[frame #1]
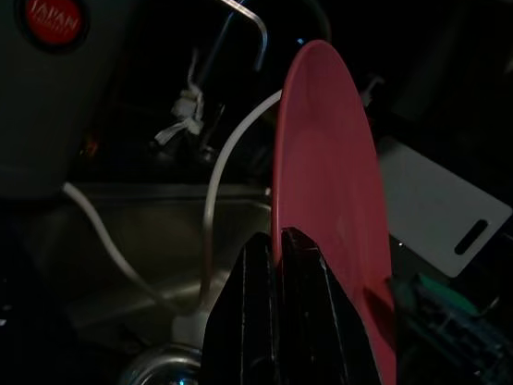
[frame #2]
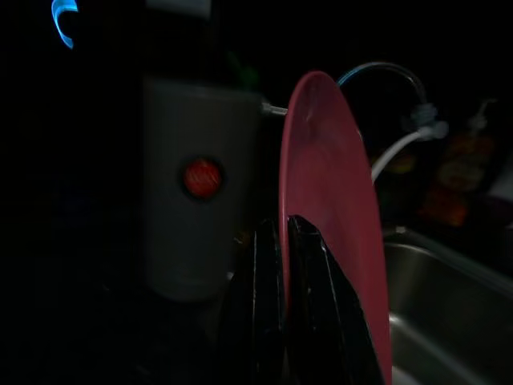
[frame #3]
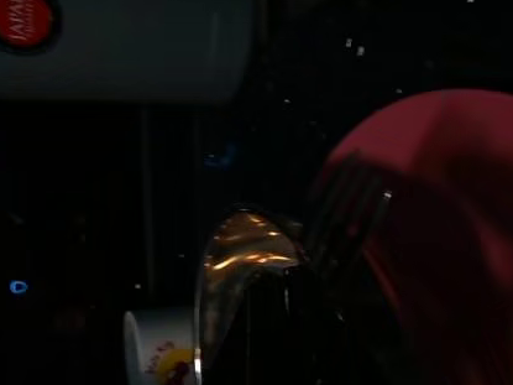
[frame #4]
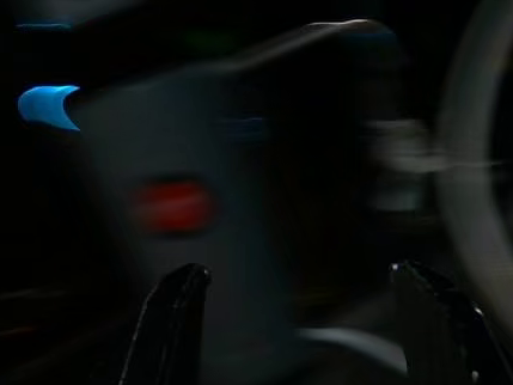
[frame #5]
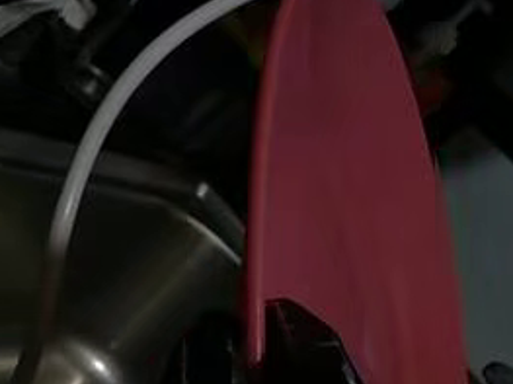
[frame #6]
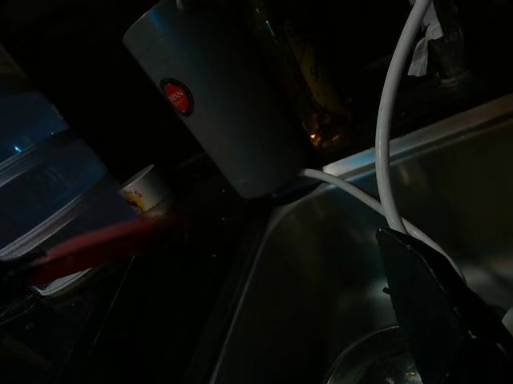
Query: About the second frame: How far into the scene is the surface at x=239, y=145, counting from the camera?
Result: The surface at x=239, y=145 is at a depth of 344 mm.
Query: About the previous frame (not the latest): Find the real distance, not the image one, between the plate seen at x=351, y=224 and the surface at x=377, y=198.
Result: The surface at x=377, y=198 lies at a distance from the plate seen at x=351, y=224 of about 20 mm.
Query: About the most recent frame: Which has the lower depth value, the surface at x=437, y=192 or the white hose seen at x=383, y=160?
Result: From the camera's viewpoint, the closer of the surface at x=437, y=192 and the white hose seen at x=383, y=160 is the white hose seen at x=383, y=160.
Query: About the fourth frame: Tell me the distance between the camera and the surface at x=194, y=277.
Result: Measured from the camera, the surface at x=194, y=277 is 97 mm away.
